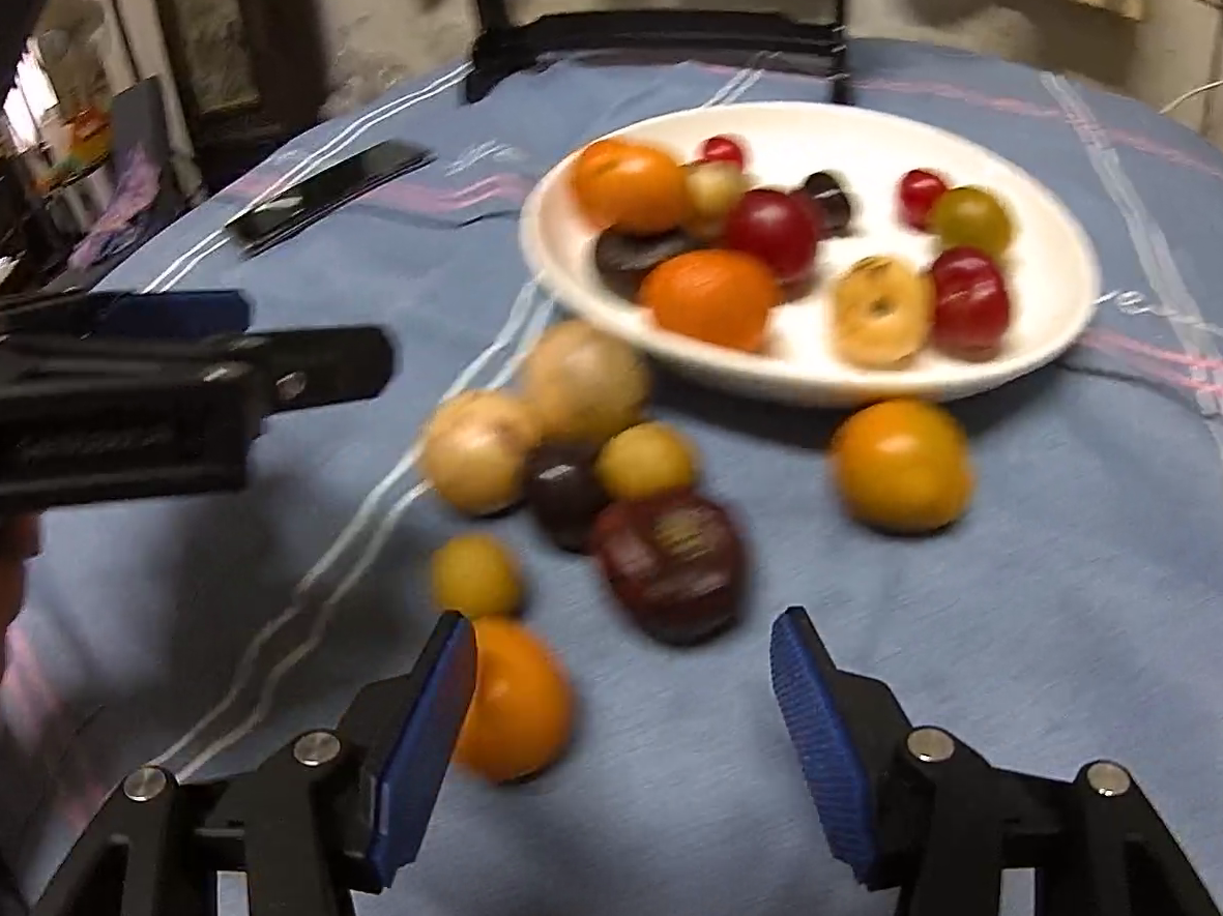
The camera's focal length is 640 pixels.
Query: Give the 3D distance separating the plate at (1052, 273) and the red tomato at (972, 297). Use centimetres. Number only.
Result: 8.0
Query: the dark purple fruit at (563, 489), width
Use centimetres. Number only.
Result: 2.3
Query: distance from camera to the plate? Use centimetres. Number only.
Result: 22.8
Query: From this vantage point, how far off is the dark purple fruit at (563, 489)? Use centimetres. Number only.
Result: 17.0
